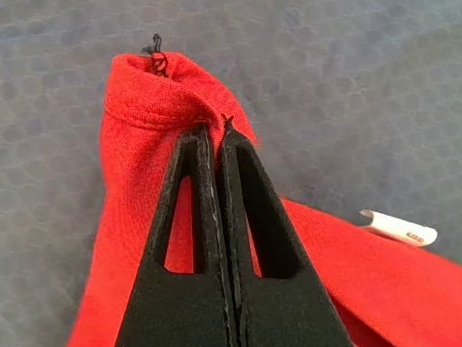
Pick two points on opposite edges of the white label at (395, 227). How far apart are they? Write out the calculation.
Physical span ~ 2.6 cm
Edges: (369, 220), (435, 240)
Apparent span = sqrt((435 - 369)**2 + (240 - 220)**2) = 69 px
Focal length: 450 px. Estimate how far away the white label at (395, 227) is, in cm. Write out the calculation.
Depth = focal length * physical span / apparent span = 450 * 2.6 / 69 = 17.0 cm
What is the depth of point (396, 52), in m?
0.184
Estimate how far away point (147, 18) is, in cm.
17.1
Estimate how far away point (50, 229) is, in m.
0.164
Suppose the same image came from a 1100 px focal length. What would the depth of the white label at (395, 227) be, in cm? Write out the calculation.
Depth = focal length * physical span / apparent span = 1100 * 2.6 / 69 = 41.4 cm
